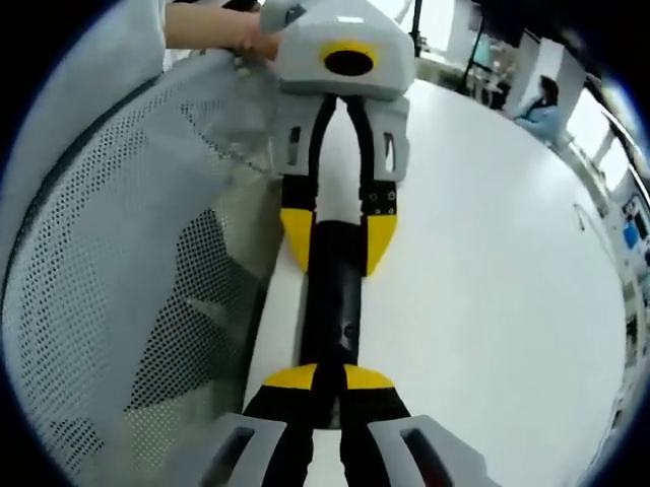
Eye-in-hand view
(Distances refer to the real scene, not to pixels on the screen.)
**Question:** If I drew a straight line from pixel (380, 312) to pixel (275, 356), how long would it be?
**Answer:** About 3.2 inches

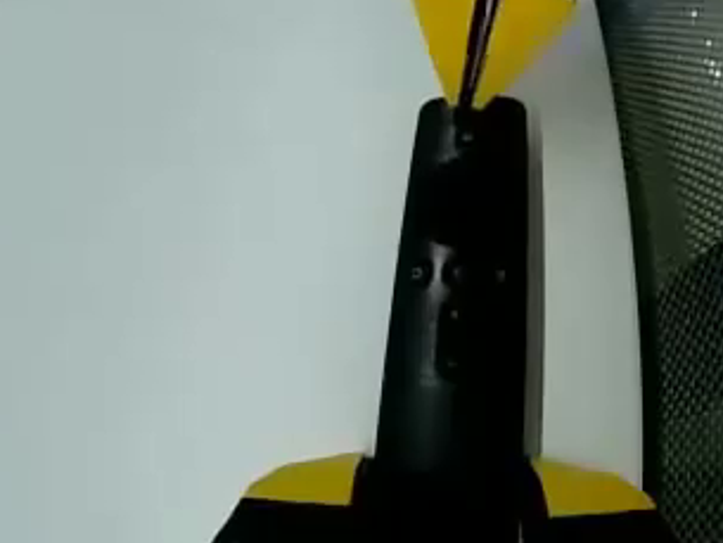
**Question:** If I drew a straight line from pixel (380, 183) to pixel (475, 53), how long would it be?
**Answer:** About 2.2 inches

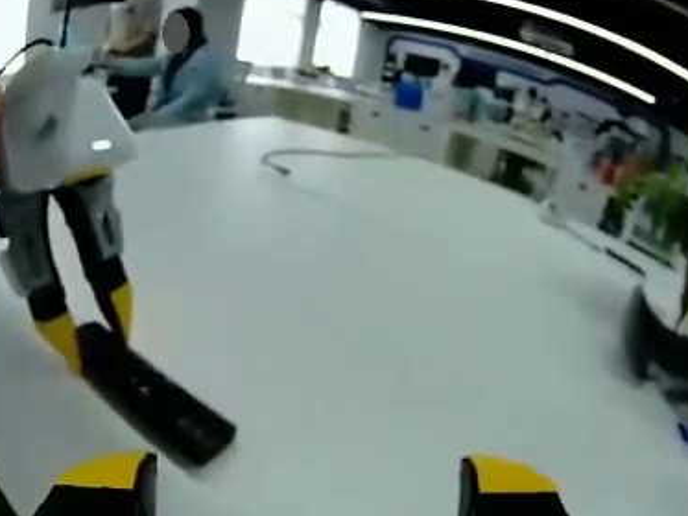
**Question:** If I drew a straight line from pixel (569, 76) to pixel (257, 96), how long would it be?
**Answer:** About 148.7 inches

